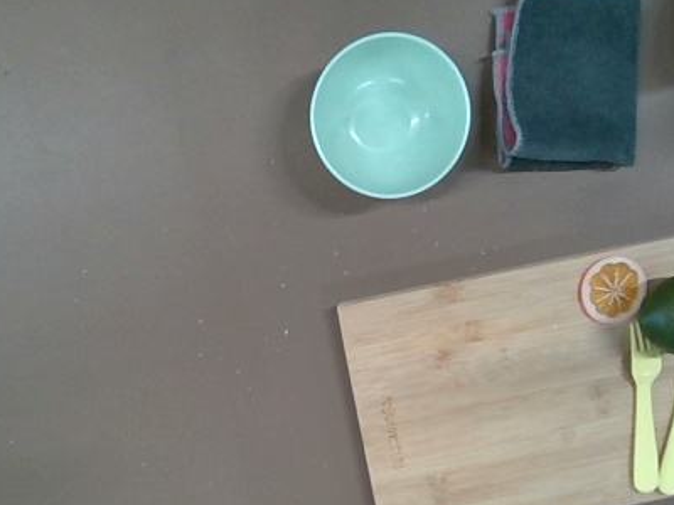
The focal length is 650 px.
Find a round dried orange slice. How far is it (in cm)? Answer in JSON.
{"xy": [615, 281], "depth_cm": 54.5}
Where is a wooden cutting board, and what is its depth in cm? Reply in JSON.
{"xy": [492, 394], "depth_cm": 56.6}
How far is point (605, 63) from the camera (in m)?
0.513
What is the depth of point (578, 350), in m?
0.560
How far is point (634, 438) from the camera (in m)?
0.576
